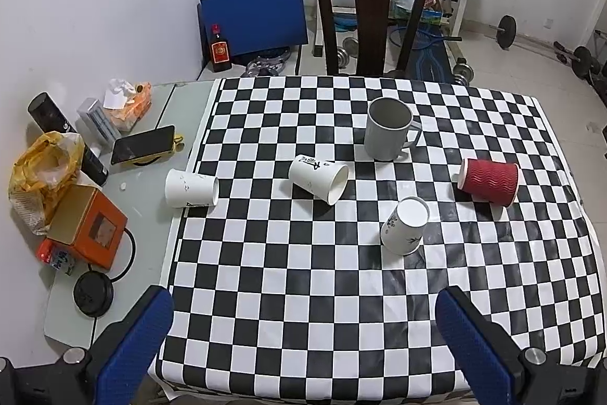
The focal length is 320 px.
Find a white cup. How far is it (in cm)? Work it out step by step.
Position in the image: (404, 227)
Edges: (389, 215), (422, 237)
Size in pixels = sqrt((422 - 389)**2 + (237 - 215)**2) = 40 px
True size ~ 6.0 cm
Distance from the camera = focal length * true size / size in pixels = 320 * 6.0 / 40 = 48.0 cm
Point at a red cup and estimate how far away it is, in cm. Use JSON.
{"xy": [489, 180], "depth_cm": 49.9}
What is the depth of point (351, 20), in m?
2.133
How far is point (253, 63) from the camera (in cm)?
126.9
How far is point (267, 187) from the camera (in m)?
0.586
